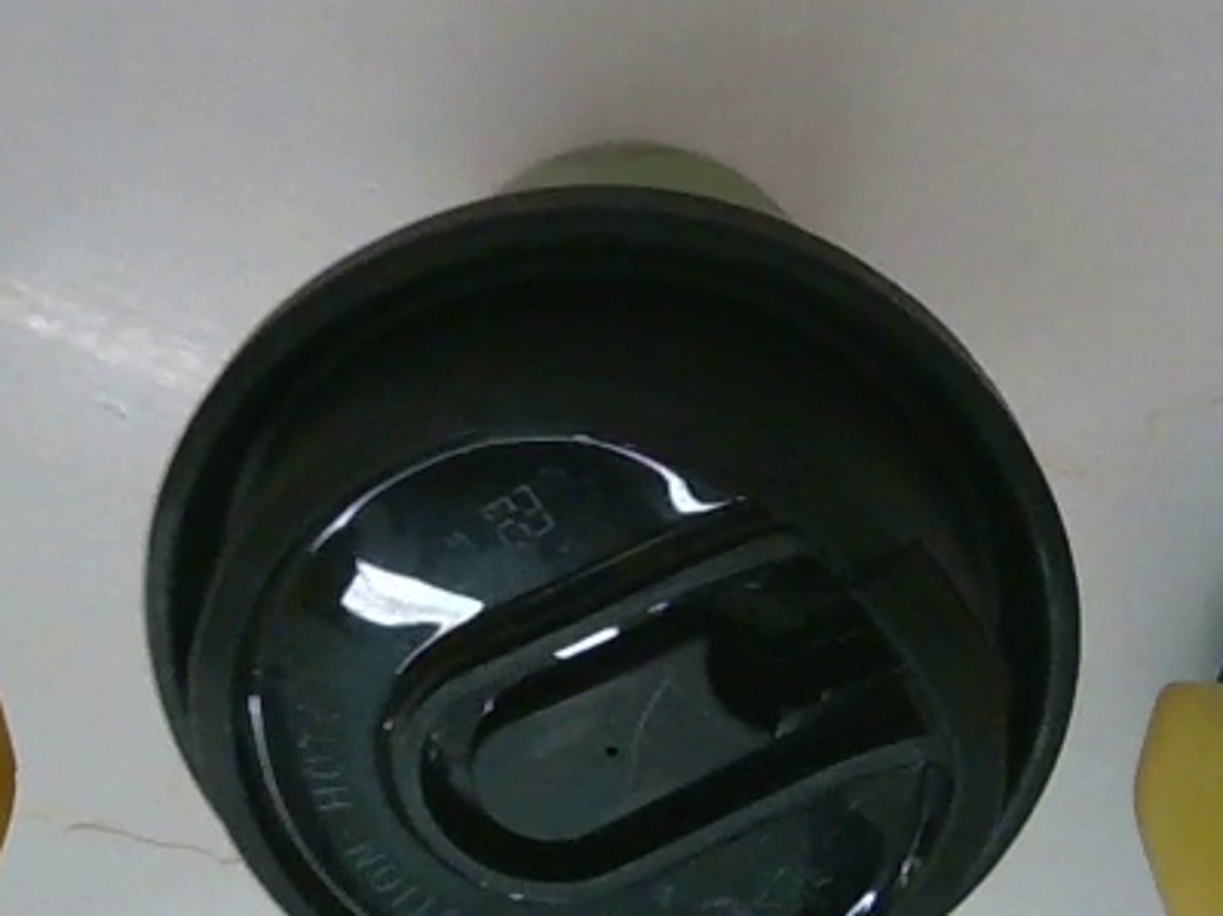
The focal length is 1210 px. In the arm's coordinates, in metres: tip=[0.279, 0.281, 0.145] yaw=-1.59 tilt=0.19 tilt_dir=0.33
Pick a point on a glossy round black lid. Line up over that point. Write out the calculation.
Glossy round black lid: at (614, 598)
Where the gripper would land: (582, 694)
Offset right in the image ≈ 0.003 m
Offset up in the image ≈ 0.009 m
Image right, in the arm's axes = (cos(yaw), sin(yaw)) = (cos(-1.59), sin(-1.59)) = (-0.019, -1.000)
Image up, in the arm's axes = (-sin(yaw), cos(yaw)) = (1.000, -0.019)
Move = offset right × image right + offset up × image up = 0.003 × (-0.019, -1.000) + 0.009 × (1.000, -0.019) = (0.009, -0.003) m
New position = tip + move = (0.279, 0.281) + (0.009, -0.003) = (0.288, 0.278) m
Length of the move = √(0.009² + (-0.003)²) = 0.009 m
Lined up already (within 0.02 m)? 0.009 < 0.02, so yes
